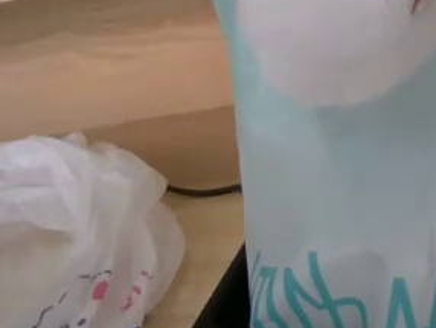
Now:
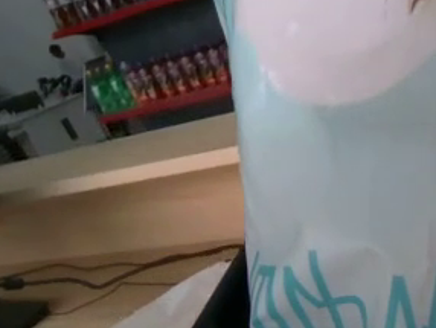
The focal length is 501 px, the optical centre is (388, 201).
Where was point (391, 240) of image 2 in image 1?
moved
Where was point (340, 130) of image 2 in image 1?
moved
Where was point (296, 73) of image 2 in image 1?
moved
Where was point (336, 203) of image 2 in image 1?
moved
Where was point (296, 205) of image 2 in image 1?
moved
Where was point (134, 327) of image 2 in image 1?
out of view
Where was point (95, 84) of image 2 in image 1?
out of view
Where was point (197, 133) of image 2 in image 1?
out of view
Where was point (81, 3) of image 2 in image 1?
out of view
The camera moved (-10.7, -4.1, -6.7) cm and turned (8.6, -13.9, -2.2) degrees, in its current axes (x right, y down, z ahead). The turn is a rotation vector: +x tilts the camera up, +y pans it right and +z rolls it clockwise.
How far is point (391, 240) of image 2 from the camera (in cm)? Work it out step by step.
In image 1: it moved, so can't triangulate
Depth ≈ 6.6 cm
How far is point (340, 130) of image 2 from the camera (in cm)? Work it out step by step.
In image 1: it moved, so can't triangulate
Depth ≈ 6.5 cm
